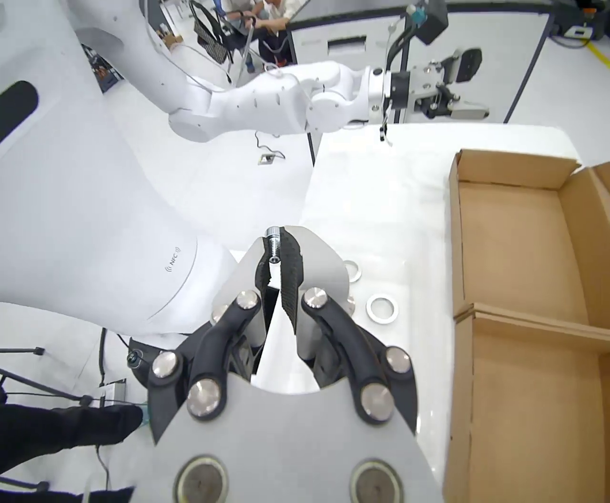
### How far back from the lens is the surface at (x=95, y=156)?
223mm

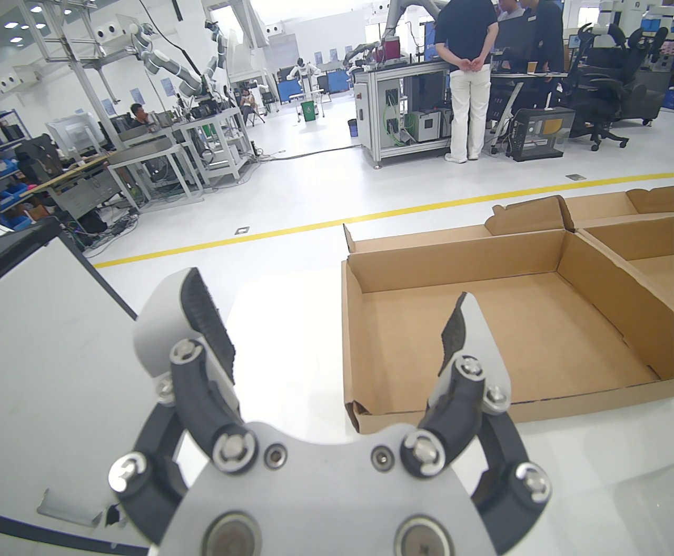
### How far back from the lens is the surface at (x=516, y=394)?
243mm

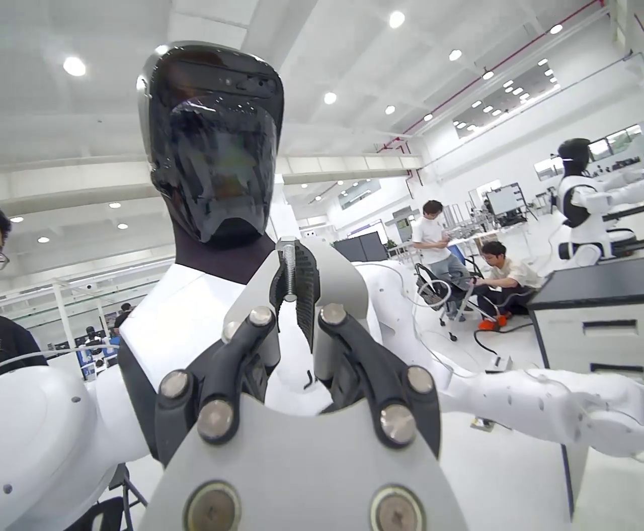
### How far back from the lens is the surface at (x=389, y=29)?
3434mm

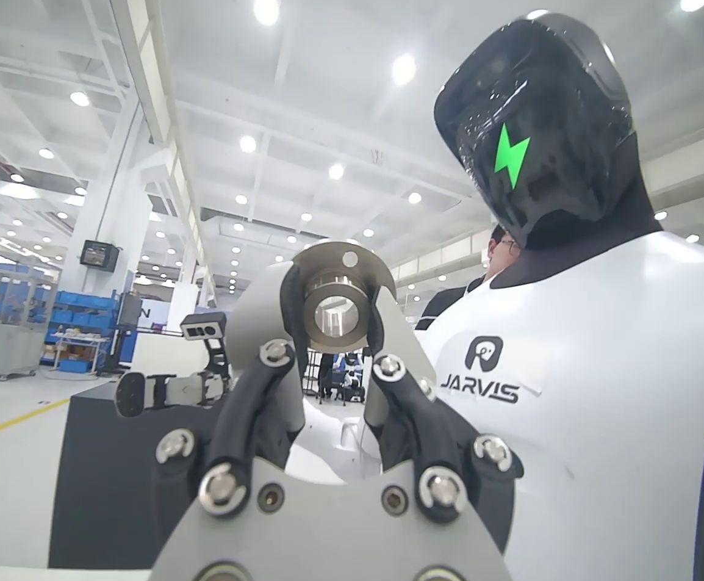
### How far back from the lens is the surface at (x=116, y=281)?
5326mm

